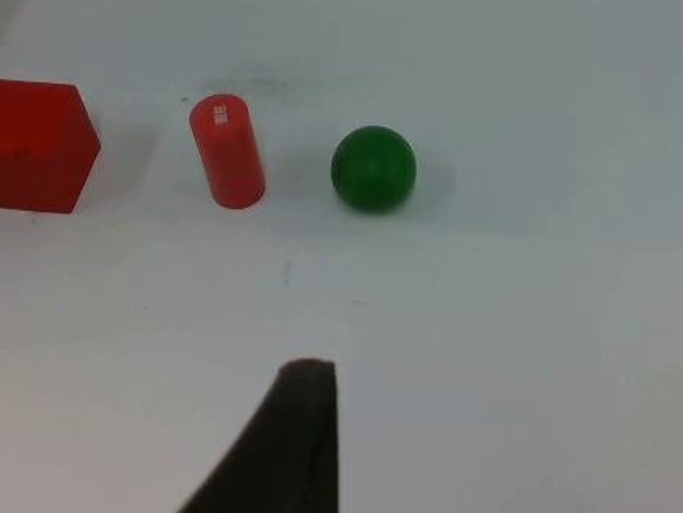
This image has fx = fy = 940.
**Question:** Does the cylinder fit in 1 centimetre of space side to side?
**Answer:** Nope.

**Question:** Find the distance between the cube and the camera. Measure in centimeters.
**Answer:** 45.8 centimetres.

